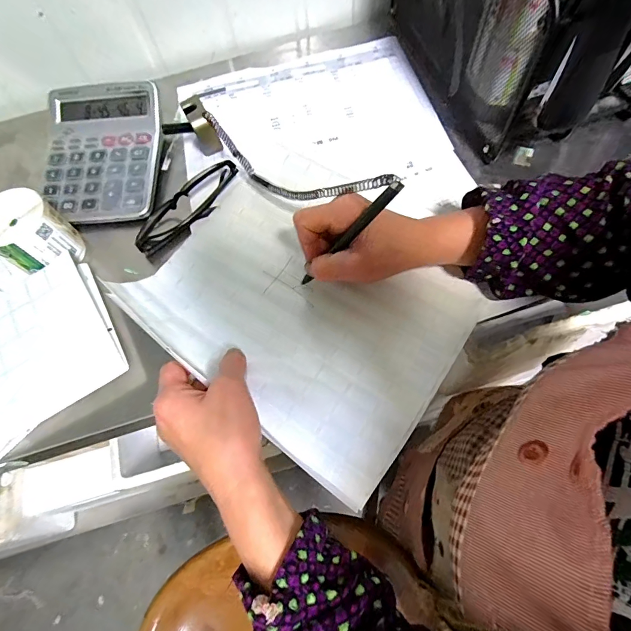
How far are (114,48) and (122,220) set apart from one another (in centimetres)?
23.8

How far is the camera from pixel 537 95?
37.3cm

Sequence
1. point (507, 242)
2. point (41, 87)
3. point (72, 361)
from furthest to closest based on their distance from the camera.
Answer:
point (41, 87) > point (72, 361) > point (507, 242)

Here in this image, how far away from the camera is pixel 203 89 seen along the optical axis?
489 millimetres

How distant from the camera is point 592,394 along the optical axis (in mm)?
223

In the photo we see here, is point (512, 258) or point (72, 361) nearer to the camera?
point (512, 258)

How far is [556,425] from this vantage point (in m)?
0.233

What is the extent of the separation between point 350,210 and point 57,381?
11.49 inches

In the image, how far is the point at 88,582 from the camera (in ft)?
3.621

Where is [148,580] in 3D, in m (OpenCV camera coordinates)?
(-0.441, 0.701, 1.021)

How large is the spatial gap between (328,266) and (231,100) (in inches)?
12.04

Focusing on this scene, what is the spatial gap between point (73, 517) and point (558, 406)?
1249mm

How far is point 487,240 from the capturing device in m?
0.301

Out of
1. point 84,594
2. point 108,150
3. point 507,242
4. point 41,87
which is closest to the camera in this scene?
point 507,242

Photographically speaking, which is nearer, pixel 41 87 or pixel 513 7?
pixel 513 7

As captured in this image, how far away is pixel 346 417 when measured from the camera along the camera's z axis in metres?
0.309

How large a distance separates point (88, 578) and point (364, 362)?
127.1 centimetres

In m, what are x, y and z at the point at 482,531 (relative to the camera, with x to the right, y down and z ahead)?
(0.098, 0.126, 0.225)

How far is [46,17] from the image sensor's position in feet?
1.433

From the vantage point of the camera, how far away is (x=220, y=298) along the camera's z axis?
0.368 m

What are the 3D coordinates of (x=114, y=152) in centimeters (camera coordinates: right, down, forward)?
(-22.5, -18.2, 43.2)

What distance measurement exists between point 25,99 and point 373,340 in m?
0.533

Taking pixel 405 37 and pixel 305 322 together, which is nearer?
pixel 305 322
